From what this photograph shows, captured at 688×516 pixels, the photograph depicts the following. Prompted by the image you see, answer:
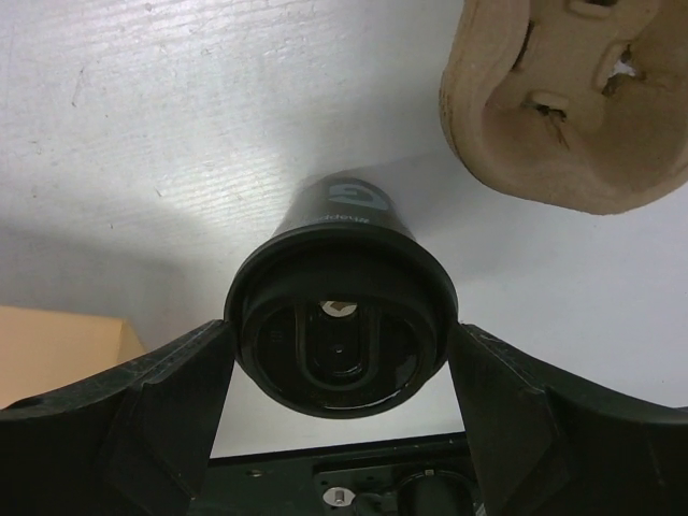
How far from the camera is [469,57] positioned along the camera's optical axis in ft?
0.47

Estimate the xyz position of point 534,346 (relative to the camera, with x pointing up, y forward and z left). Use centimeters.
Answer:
(-6.3, 29.3, -13.4)

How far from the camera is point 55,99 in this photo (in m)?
0.21

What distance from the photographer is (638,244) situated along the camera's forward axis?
0.25 meters

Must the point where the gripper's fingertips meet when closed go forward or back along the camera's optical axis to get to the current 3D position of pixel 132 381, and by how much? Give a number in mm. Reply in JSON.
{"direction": "back", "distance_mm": 63}

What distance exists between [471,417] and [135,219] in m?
0.21

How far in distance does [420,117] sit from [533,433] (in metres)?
0.17

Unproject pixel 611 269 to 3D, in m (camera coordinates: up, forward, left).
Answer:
(-0.008, 0.260, -0.167)

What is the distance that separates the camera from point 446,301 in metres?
0.15

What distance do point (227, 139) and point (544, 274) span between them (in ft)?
0.67

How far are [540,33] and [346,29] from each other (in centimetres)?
8.3

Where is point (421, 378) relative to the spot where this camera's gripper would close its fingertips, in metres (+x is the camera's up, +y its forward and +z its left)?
(-0.026, 0.007, -0.032)

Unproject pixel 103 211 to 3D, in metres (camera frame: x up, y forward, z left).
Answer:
(0.026, 0.242, 0.137)

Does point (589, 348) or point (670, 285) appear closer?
point (670, 285)

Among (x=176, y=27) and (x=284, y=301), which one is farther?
(x=176, y=27)

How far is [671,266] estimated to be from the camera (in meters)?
0.26

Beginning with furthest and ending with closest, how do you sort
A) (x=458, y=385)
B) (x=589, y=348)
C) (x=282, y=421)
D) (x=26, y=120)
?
(x=282, y=421) → (x=589, y=348) → (x=26, y=120) → (x=458, y=385)

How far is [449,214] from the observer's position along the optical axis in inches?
9.53

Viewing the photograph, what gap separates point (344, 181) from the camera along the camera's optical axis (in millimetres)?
228

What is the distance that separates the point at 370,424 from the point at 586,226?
0.699 ft

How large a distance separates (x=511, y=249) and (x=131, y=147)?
0.22 metres

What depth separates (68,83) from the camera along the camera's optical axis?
0.21 metres

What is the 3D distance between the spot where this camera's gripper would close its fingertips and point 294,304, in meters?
0.01

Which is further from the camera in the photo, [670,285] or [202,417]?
[670,285]

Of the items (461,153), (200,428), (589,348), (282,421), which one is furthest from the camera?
(282,421)

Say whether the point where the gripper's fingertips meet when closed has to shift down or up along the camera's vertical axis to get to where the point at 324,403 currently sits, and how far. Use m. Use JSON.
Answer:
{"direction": "down", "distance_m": 0.039}

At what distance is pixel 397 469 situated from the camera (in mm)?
345
